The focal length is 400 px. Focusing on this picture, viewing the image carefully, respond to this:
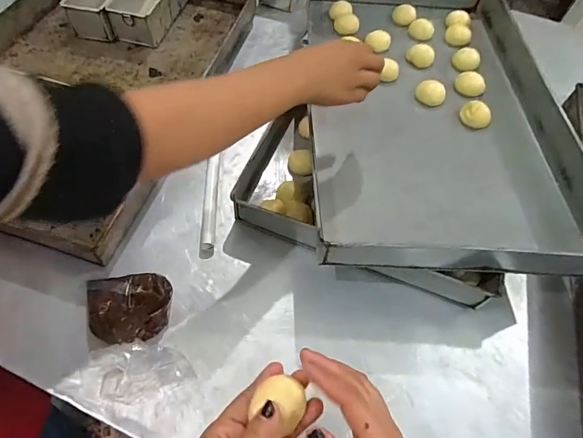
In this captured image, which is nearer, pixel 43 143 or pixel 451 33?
pixel 43 143

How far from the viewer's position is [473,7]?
837 millimetres

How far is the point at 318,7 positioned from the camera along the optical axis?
82.0cm

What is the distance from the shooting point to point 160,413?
17.89 inches

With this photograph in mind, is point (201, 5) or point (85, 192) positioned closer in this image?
point (85, 192)

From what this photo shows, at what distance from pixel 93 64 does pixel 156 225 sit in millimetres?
391

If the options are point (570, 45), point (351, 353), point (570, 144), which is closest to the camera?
point (351, 353)

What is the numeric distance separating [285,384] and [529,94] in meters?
0.62

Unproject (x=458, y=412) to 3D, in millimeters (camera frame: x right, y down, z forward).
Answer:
(193, 224, 492)

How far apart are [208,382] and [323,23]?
677 millimetres

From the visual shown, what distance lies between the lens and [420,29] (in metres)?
0.77

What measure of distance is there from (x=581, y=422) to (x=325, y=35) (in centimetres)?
68.0

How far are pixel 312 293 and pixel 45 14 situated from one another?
0.80m

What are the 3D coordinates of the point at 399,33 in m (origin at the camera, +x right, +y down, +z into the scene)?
(0.208, -0.360, 0.777)

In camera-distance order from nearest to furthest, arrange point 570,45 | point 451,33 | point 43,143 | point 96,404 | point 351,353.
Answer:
point 43,143 → point 96,404 → point 351,353 → point 451,33 → point 570,45

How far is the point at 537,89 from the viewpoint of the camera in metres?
0.66

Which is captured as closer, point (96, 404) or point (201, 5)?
point (96, 404)

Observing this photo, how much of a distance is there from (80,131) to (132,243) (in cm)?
18.1

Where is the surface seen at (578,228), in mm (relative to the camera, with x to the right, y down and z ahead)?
(378, 11, 556)

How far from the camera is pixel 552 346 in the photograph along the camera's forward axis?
0.57m

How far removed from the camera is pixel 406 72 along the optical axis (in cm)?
71.0

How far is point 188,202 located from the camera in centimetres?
60.5

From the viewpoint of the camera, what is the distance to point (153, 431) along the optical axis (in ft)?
1.46
